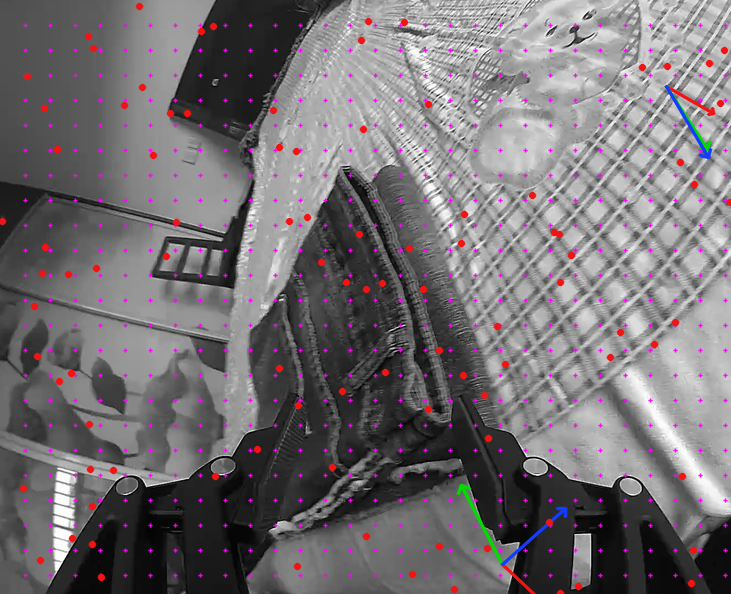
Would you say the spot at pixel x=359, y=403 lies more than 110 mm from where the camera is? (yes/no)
yes
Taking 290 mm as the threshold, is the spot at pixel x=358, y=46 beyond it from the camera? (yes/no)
yes
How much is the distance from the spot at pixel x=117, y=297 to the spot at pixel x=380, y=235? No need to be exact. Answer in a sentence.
A straight line from the spot at pixel x=117, y=297 to the spot at pixel x=380, y=235 would be 1933 mm long.
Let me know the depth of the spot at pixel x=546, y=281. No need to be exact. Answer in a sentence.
From the lens, the spot at pixel x=546, y=281 is about 127 mm away.
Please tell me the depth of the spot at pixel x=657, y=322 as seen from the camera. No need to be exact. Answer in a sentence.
In this image, the depth of the spot at pixel x=657, y=322 is roughly 82 mm.
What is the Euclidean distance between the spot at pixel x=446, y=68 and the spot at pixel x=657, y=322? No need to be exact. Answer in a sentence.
The distance separating the spot at pixel x=446, y=68 and the spot at pixel x=657, y=322 is roughly 262 mm.
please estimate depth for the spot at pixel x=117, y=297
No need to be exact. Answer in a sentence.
The camera sees the spot at pixel x=117, y=297 at a depth of 1531 mm.
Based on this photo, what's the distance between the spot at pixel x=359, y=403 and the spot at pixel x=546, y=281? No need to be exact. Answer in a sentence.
Between the spot at pixel x=359, y=403 and the spot at pixel x=546, y=281, the distance is 113 mm.
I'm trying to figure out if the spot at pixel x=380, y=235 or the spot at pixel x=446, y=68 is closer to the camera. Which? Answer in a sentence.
Comparing the spot at pixel x=380, y=235 with the spot at pixel x=446, y=68, the nearer to the camera is the spot at pixel x=380, y=235.
